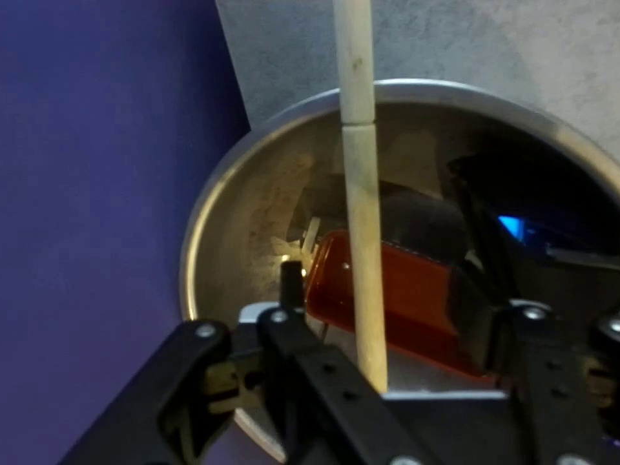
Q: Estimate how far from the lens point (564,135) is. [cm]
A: approx. 15.1 cm
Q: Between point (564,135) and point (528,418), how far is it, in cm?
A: approx. 10.2 cm
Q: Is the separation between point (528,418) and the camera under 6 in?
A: yep
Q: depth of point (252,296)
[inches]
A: approx. 9.9 in
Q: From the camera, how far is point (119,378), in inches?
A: approx. 8.3 in
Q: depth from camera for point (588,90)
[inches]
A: approx. 8.3 in
